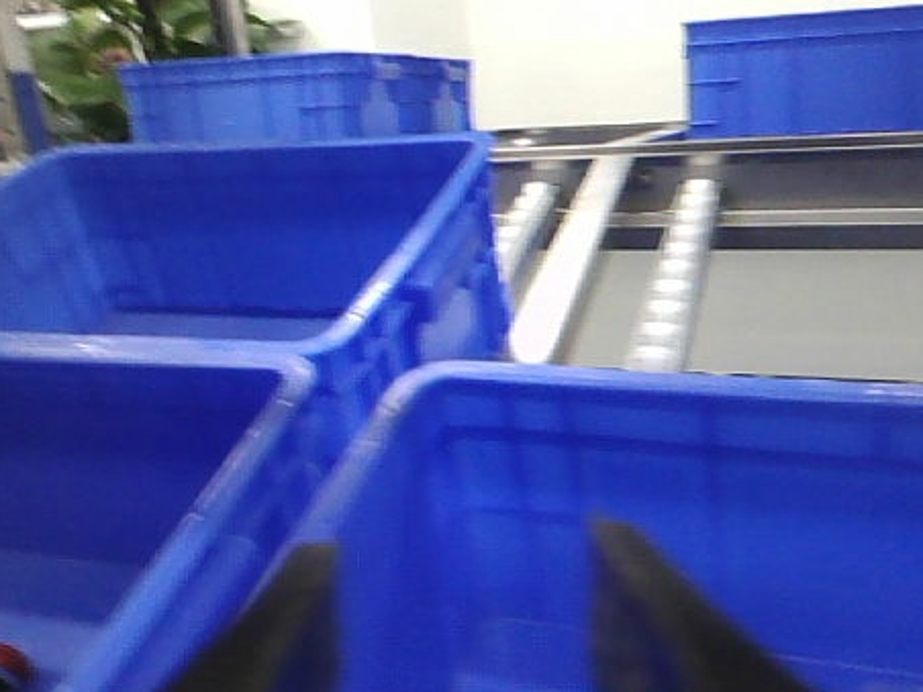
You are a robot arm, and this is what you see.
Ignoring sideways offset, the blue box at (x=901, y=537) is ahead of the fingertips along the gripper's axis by 27.3 cm.
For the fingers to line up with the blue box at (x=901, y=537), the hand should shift 19.4 cm to the right.
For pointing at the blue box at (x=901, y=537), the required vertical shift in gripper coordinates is down.
